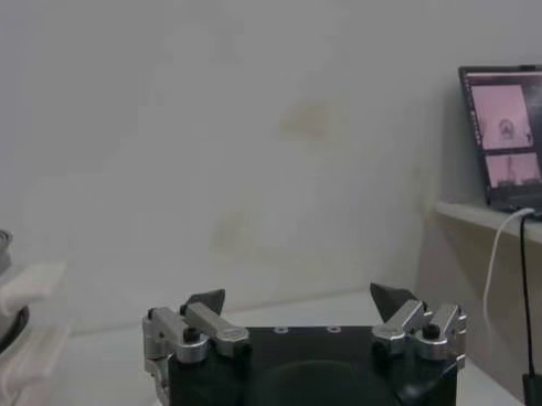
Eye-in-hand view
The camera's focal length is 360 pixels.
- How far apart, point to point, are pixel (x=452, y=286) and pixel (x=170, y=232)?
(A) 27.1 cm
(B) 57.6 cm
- (B)
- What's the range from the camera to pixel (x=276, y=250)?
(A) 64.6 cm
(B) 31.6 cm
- (A)
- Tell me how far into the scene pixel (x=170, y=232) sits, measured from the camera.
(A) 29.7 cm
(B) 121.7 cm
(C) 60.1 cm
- (C)
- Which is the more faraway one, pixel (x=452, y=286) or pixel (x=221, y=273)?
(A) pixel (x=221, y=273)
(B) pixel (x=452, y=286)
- (B)
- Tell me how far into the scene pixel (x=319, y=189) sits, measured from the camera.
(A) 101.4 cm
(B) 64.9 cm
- (B)
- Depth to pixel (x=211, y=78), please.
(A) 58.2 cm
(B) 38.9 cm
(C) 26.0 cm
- (A)
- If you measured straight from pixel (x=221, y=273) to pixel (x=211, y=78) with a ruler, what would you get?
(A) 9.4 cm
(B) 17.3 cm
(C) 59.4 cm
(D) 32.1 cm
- (D)
